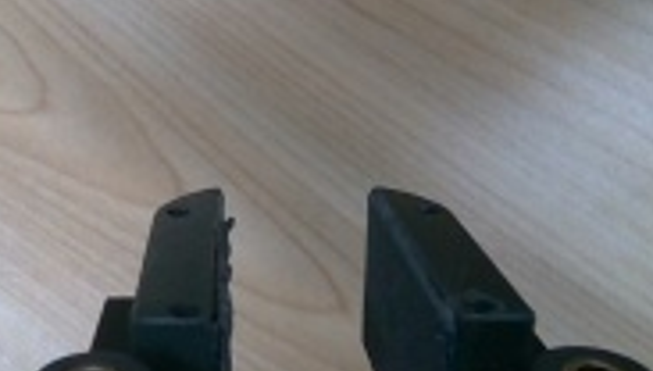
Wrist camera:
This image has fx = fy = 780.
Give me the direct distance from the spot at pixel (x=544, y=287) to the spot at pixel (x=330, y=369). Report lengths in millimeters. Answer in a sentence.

From the spot at pixel (x=544, y=287) to the spot at pixel (x=330, y=369) it is 46 millimeters.

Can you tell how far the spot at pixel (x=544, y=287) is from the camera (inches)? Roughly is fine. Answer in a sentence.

The spot at pixel (x=544, y=287) sits 6 inches from the camera.

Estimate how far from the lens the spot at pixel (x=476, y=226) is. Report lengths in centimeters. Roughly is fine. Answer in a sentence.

The spot at pixel (x=476, y=226) lies at roughly 16 centimeters from the camera.

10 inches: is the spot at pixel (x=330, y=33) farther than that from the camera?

No.

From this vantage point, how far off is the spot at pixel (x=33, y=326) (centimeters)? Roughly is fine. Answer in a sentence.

The z-distance from the camera to the spot at pixel (x=33, y=326) is 15 centimeters.

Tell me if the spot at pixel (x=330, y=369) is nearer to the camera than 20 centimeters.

Yes.

